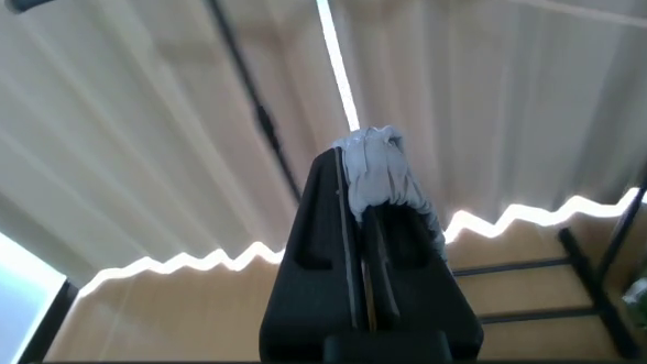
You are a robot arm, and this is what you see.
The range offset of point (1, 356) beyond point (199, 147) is 27 centimeters.
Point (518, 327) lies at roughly 102 centimeters from the camera.
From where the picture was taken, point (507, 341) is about 101 centimeters away.
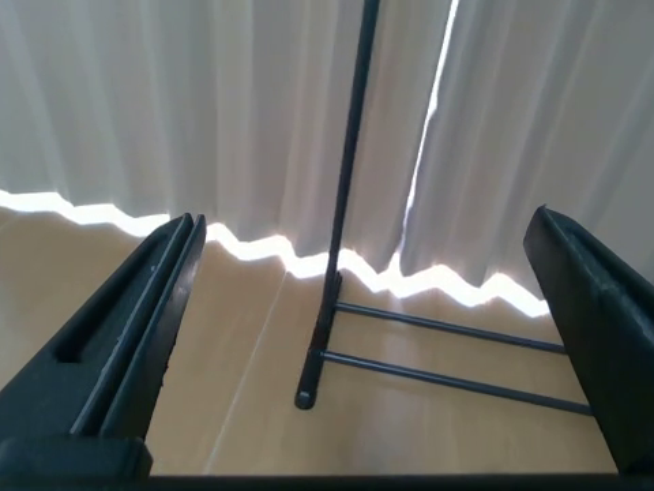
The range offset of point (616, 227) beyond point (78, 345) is 88 centimeters.
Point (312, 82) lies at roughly 94 centimeters from the camera.
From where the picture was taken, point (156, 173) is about 116 centimeters away.
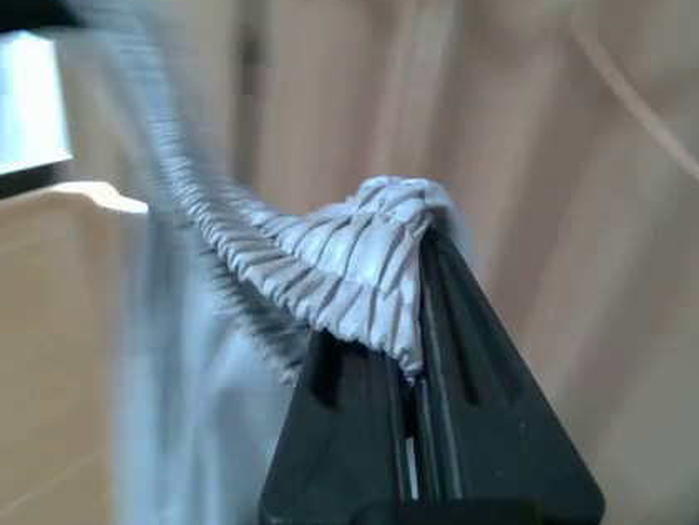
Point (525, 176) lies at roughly 75 centimeters from the camera.
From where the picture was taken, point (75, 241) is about 155 centimeters away.
